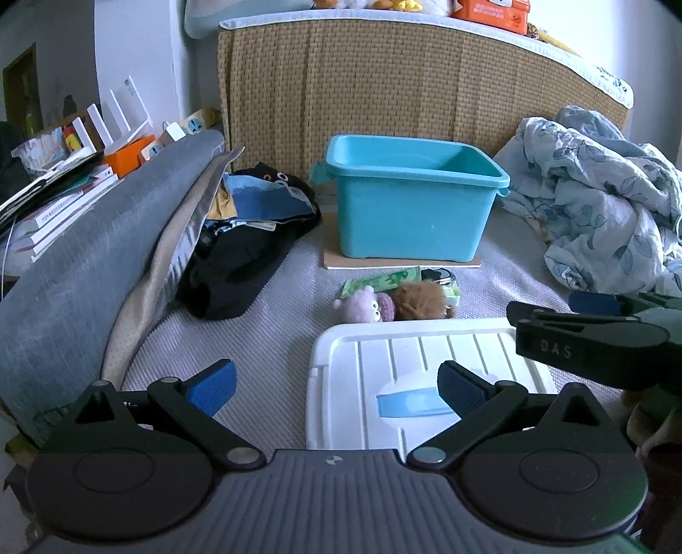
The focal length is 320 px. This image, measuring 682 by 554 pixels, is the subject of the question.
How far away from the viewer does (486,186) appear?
373 mm

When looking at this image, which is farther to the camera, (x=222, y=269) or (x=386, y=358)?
(x=222, y=269)

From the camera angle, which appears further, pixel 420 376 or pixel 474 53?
pixel 474 53

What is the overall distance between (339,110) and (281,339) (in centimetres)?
50.6

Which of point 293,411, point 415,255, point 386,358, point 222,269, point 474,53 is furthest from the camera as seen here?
point 474,53

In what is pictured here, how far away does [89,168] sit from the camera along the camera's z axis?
415mm

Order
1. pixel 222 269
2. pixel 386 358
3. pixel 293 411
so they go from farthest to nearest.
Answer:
pixel 222 269 → pixel 386 358 → pixel 293 411

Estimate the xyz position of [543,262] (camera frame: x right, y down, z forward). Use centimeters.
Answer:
(36.1, -4.1, 47.4)

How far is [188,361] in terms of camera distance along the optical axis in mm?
326

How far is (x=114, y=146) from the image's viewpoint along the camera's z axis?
1.765 feet

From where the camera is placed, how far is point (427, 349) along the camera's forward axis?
32.3 cm

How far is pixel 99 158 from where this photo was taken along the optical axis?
17.54 inches

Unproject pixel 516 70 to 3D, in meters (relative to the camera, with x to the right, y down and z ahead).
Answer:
(0.421, -0.505, 0.533)

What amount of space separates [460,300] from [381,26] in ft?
1.885

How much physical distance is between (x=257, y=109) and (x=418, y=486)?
0.717 metres

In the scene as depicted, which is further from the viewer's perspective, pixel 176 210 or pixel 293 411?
pixel 176 210

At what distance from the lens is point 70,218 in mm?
354

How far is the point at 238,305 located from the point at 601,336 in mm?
368

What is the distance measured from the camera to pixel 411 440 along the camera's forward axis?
253 millimetres

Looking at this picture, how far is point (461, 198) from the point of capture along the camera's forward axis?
15.74 inches

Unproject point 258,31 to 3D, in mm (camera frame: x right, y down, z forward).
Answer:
(-166, -533, 496)

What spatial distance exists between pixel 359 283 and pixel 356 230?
0.259 ft

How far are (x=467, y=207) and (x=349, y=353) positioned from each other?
26.0cm
